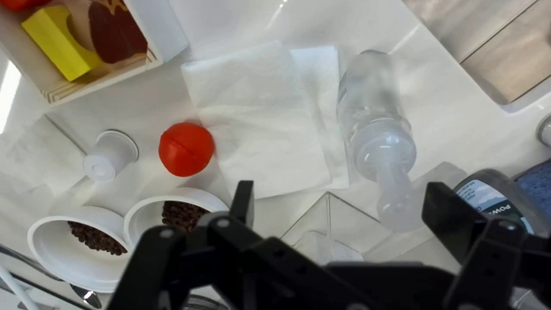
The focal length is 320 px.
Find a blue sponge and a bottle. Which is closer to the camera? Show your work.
Blue sponge: at (534, 181), depth ≈ 33.8 cm
Bottle: at (376, 127), depth ≈ 22.7 cm
Compare the depths: 22.7 < 33.8
Closer to the camera: bottle
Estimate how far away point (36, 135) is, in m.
0.39
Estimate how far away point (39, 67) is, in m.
0.30
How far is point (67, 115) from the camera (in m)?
0.38
